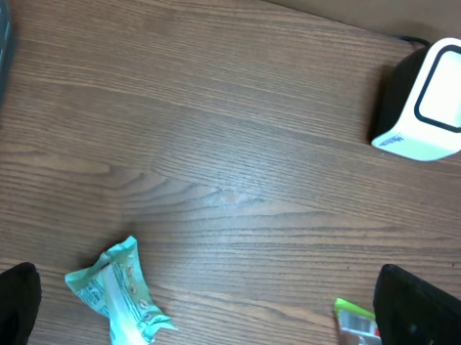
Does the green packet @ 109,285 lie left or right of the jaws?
left
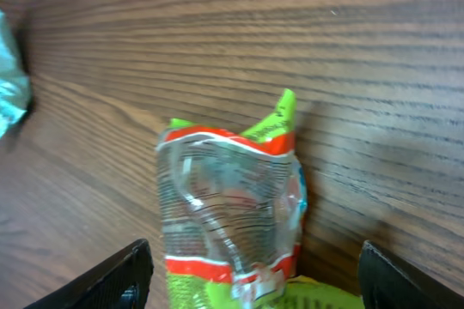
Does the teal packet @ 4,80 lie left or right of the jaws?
left
